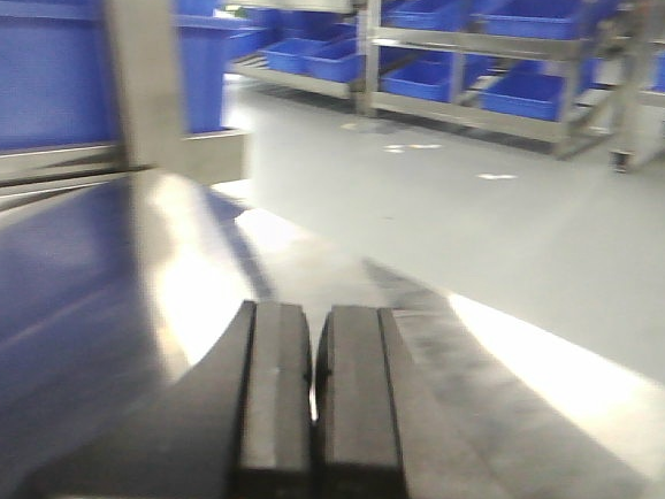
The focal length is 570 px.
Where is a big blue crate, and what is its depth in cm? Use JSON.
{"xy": [28, 70], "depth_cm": 60.8}
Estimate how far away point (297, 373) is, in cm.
9.3
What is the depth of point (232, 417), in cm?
7.7
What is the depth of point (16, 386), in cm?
30.2
